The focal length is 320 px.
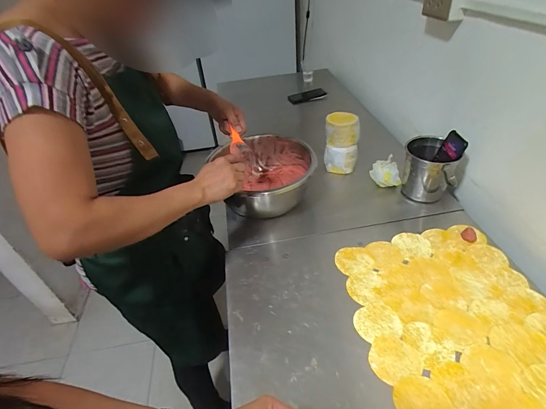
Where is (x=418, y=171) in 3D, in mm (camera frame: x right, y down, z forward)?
(363, -82, 790)

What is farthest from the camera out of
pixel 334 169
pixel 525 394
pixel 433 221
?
pixel 334 169

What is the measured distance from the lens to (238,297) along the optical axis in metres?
0.657

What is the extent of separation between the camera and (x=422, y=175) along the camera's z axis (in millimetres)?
794

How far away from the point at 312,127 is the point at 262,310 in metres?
1.059

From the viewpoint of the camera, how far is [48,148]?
0.439 metres

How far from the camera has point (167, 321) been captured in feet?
2.371

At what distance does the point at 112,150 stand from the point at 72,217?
16.6 centimetres

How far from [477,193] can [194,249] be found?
0.718 metres

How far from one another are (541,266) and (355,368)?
0.525 meters

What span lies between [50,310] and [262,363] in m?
1.381

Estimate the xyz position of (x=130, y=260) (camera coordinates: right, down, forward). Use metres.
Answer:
(-0.292, 0.114, 0.652)

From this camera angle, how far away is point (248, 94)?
1453mm

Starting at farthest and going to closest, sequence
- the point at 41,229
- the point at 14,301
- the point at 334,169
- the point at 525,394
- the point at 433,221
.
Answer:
the point at 14,301 > the point at 334,169 > the point at 433,221 > the point at 525,394 > the point at 41,229

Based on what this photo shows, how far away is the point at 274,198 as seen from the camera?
836 mm

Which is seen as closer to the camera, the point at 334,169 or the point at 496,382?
the point at 496,382

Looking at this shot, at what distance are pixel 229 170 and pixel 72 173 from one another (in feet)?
0.876

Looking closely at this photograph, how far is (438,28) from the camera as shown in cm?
80.8

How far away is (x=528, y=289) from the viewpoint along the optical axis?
615 mm

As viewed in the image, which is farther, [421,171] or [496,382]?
[421,171]

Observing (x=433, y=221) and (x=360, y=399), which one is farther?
(x=433, y=221)

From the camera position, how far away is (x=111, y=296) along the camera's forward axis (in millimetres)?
687

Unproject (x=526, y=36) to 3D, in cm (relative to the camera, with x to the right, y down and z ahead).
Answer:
(53.5, -35.6, 67.0)
